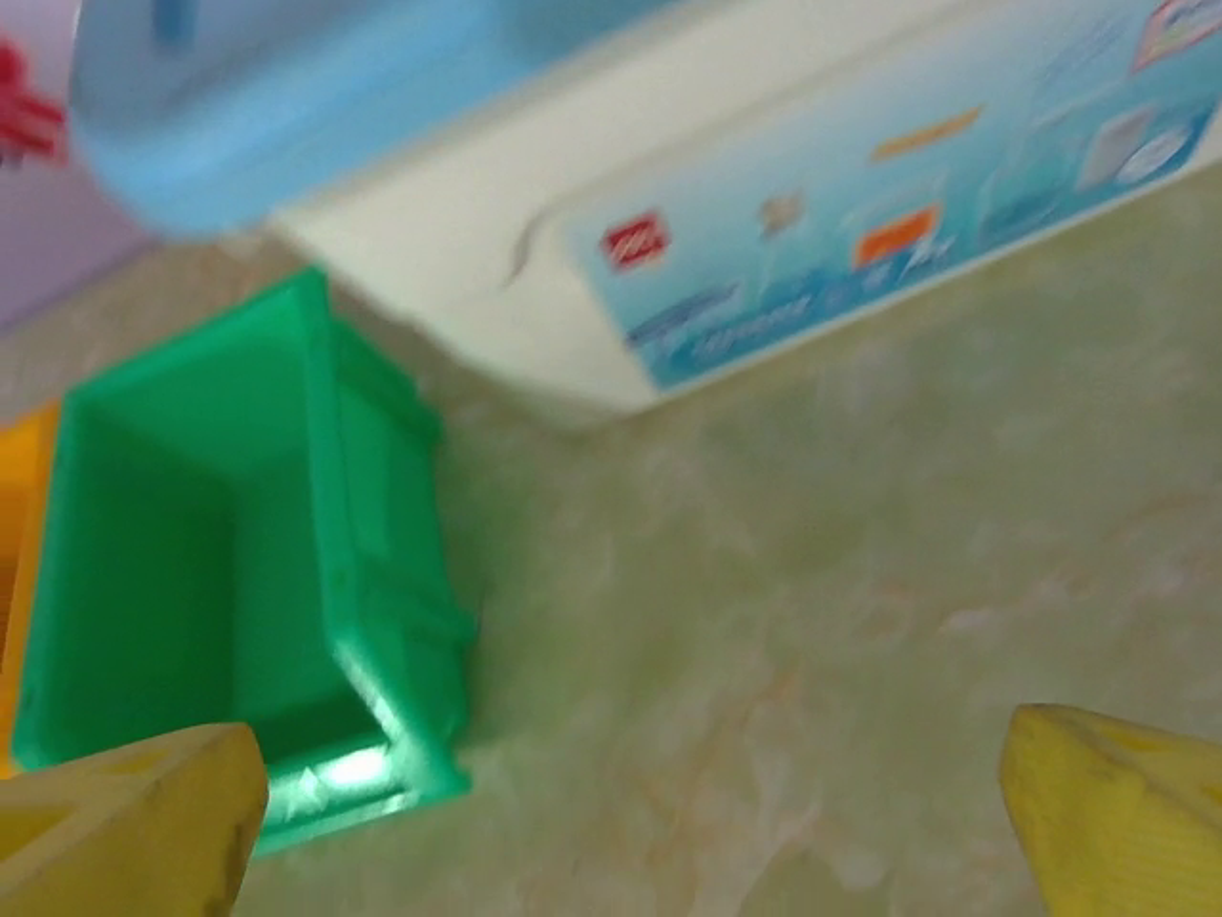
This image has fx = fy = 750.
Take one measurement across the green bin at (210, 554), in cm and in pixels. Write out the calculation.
Actual size ~ 14.5 cm
Edges: (18, 563), (445, 563)
Size in pixels = 445 - 18 = 427 px
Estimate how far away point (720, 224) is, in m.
0.20
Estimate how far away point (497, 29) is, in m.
0.12
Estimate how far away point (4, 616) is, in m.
0.34
